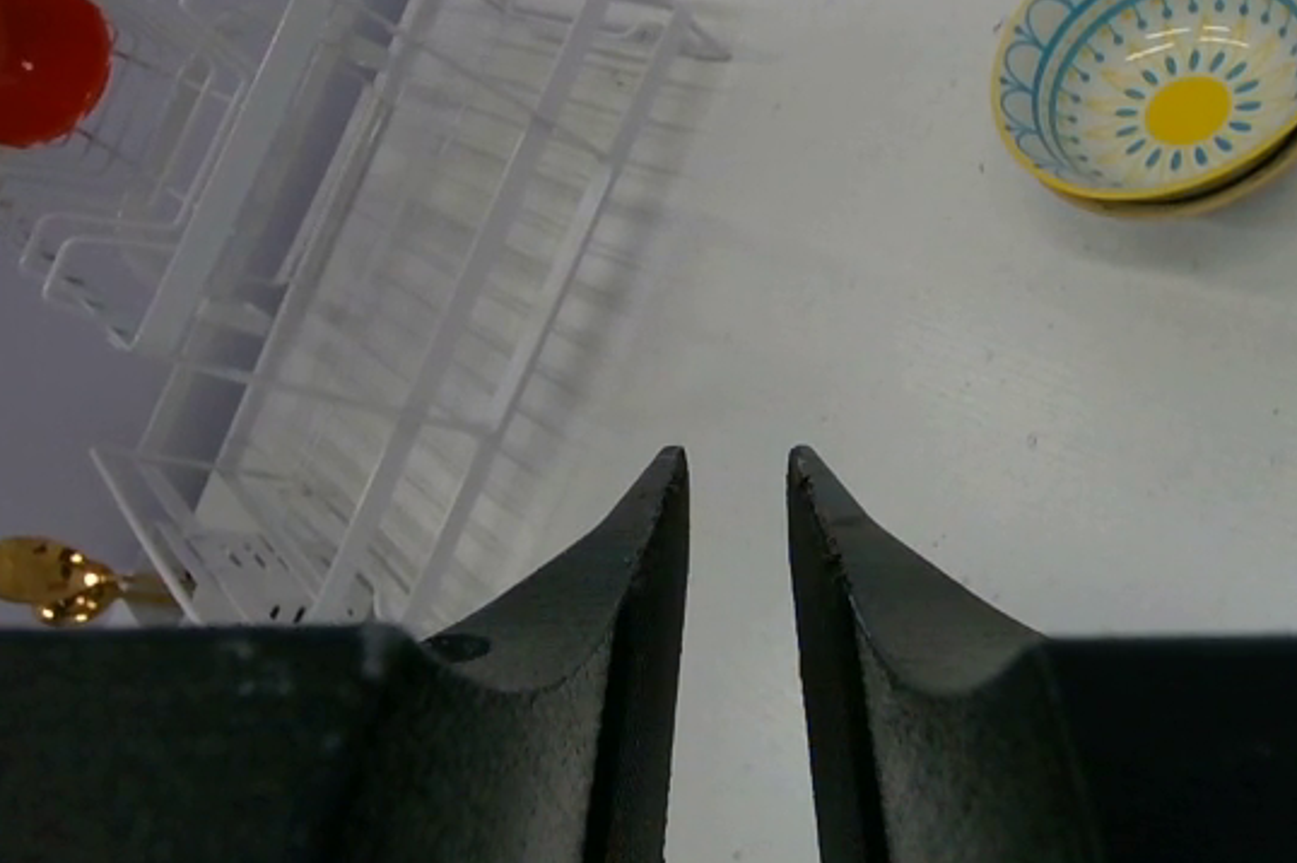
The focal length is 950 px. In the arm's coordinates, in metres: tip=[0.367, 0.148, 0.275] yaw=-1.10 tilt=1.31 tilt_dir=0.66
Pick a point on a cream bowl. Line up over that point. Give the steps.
Cream bowl: at (1177, 51)
Going straight down, the gripper lands at: (1160, 583)
Error right in the picture ≈ 0.044 m
Error up in the picture ≈ 0.202 m
Picture right, in the arm's axes = (cos(yaw), sin(yaw)) = (cos(-1.10), sin(-1.10)) = (0.454, -0.891)
Picture up, in the arm's axes = (-sin(yaw), cos(yaw)) = (0.891, 0.454)
Move = error right × picture right + error up × picture up = 0.044 × (0.454, -0.891) + 0.202 × (0.891, 0.454) = (0.200, 0.053) m
Goal = tip + move = (0.367, 0.148) + (0.200, 0.053) = (0.567, 0.201) m
Length of the move = √(0.200² + 0.053²) = 0.207 m
Already lined up (within 0.02 m)? 0.207 ≥ 0.02, so no
